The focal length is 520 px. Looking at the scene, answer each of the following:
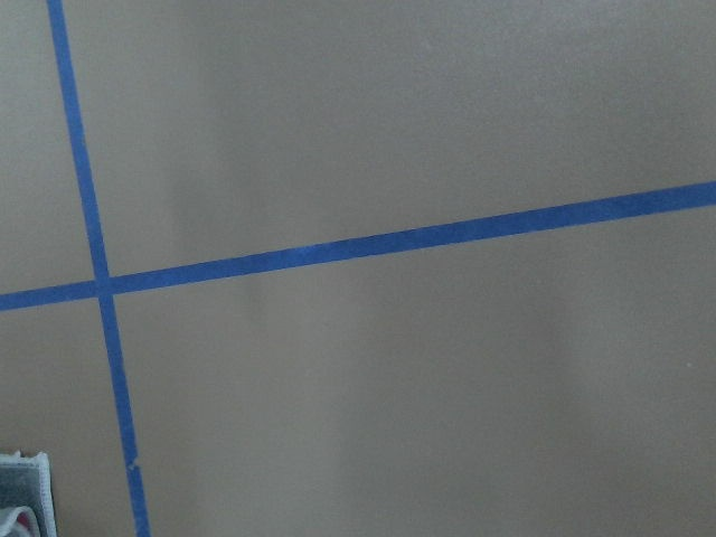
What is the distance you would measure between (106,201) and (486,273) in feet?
0.697

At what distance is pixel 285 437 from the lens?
0.906 feet

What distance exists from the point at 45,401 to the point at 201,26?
0.235 metres

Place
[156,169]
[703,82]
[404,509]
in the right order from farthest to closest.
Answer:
[156,169]
[404,509]
[703,82]

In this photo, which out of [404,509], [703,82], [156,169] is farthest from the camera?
[156,169]

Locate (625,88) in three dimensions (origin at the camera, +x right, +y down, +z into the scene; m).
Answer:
(0.121, -0.080, 0.232)

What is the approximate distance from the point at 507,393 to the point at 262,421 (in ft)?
0.421

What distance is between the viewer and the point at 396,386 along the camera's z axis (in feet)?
0.863

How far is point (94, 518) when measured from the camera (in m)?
0.302

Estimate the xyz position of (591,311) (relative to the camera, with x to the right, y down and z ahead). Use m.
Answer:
(0.109, 0.020, 0.241)

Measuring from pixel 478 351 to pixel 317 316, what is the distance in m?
0.083

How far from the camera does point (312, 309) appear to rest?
0.886ft

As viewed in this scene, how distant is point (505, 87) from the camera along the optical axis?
0.799 feet

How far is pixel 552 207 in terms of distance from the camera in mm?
242

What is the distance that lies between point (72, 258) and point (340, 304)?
0.532 feet

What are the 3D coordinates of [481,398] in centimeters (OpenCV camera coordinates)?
(6.1, 6.4, 25.4)

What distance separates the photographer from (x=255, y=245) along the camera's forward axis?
27.5cm

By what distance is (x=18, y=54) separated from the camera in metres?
0.301

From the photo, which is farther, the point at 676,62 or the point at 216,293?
the point at 216,293

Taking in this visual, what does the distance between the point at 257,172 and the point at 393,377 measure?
12.7 cm

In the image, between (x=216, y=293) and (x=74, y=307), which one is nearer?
(x=216, y=293)

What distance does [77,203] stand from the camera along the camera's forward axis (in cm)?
29.8

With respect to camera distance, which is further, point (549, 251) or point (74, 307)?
point (74, 307)
